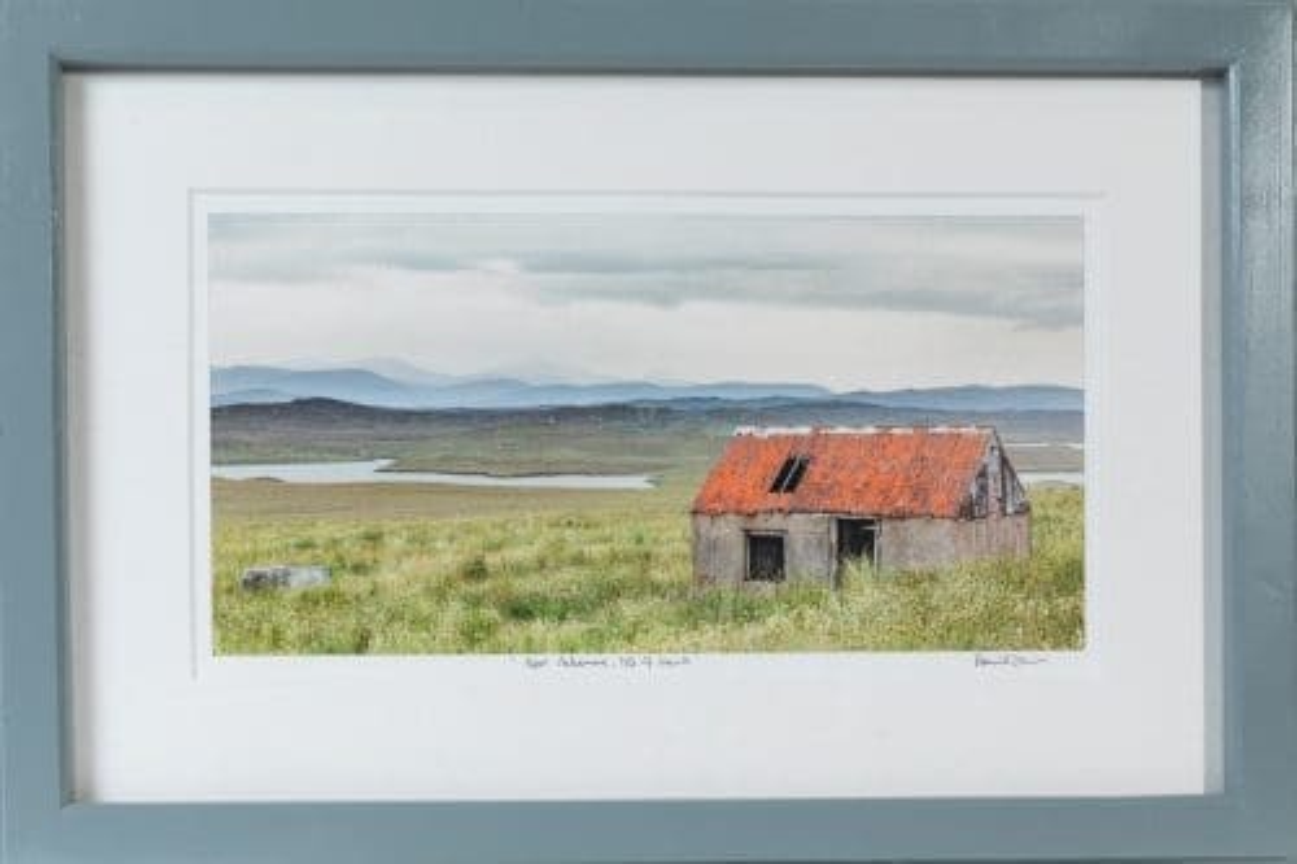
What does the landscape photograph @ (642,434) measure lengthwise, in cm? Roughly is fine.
30
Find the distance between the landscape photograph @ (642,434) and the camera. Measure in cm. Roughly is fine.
79
